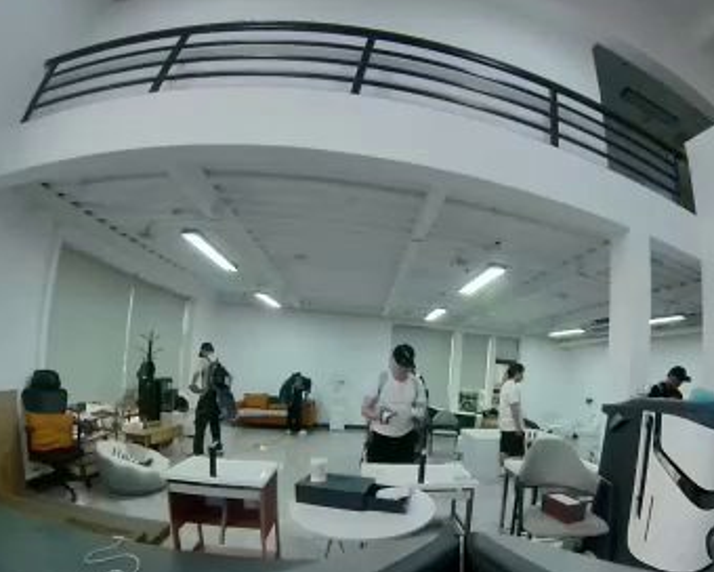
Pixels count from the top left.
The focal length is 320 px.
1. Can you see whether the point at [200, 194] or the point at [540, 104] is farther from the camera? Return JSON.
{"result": "point at [200, 194]"}
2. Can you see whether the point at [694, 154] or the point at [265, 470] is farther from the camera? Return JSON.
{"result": "point at [694, 154]"}
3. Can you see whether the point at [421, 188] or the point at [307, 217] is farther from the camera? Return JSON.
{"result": "point at [307, 217]"}
